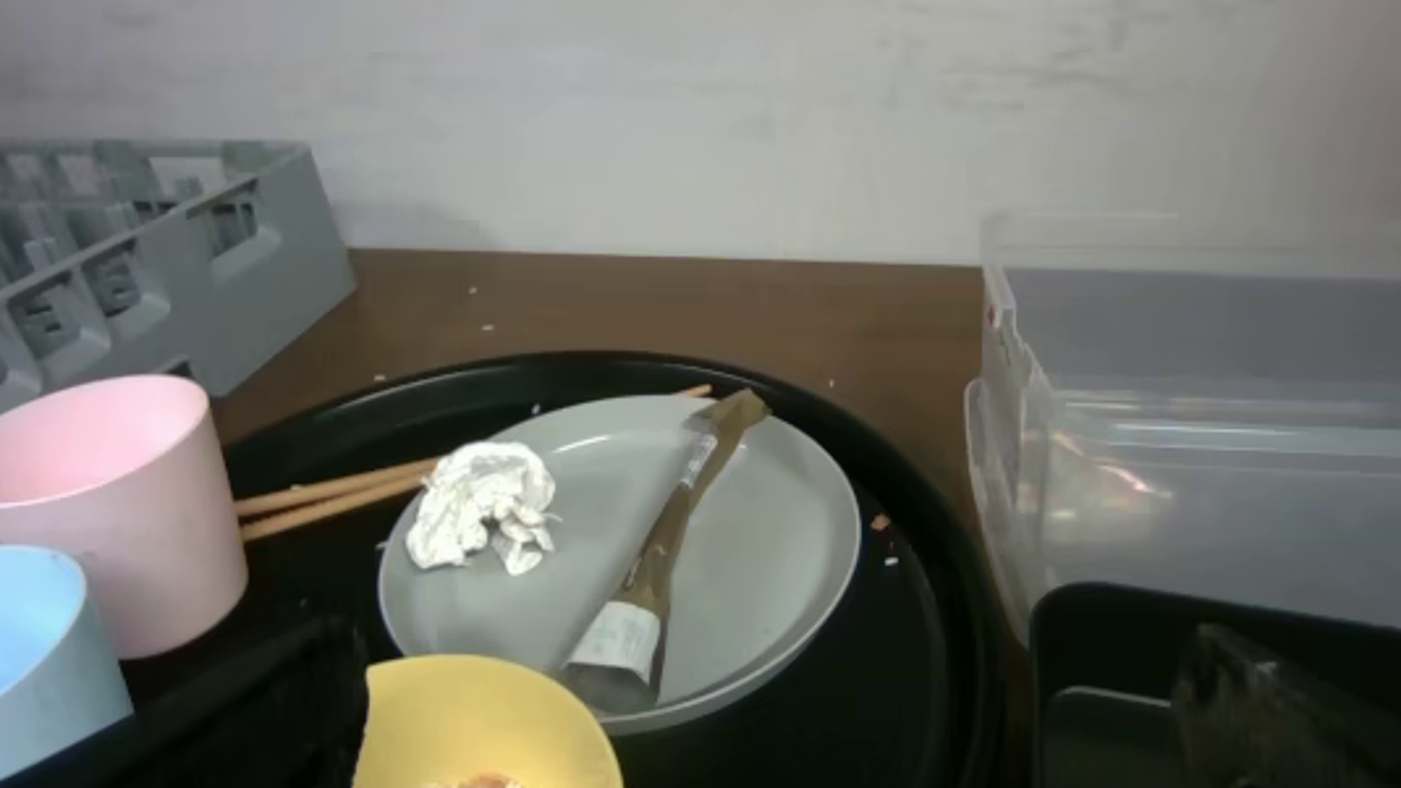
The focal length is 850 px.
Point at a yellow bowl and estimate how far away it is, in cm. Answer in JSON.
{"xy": [472, 718], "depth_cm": 25.0}
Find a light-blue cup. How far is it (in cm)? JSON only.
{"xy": [30, 692], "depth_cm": 20.3}
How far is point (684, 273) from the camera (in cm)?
61.6
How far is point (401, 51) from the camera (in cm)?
59.6
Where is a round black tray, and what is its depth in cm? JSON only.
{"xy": [857, 744], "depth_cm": 27.4}
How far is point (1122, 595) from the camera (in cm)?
27.6
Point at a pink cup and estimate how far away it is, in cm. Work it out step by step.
Position in the image: (87, 435)
Opposite edges: (58, 394), (124, 655)
Apparent span = √((124 − 58)² + (655 − 394)²) = 269 px
True span ≈ 9.9 cm
Distance from the camera = focal length × true span / apparent span = 850 × 9.9 / 269 = 31.3 cm
